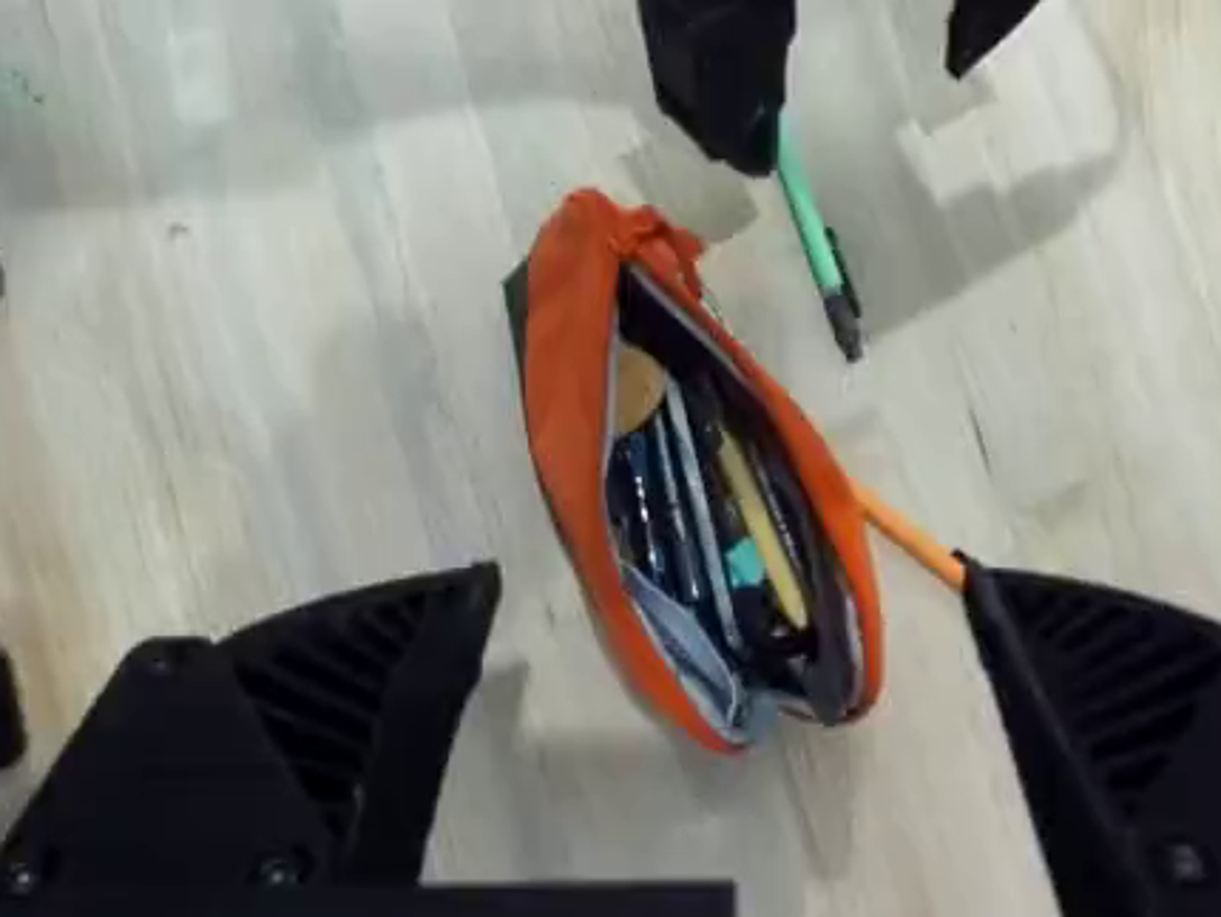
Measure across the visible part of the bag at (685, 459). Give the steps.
Physical span: about 21.9 cm
Edges: (577, 194), (789, 712)
Span in pixels = sqrt((789 - 577)^2 + (712 - 194)^2) = 560 px
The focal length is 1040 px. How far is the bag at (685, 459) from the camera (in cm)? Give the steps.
Distance from the camera = focal length * physical span / span in pixels = 1040 * 21.9 / 560 = 40.7 cm
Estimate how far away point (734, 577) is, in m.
0.42
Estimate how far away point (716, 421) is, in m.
0.42
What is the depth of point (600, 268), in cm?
36.6
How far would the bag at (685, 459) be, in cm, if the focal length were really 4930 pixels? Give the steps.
Distance from the camera = focal length * physical span / span in pixels = 4930 * 21.9 / 560 = 192.8 cm
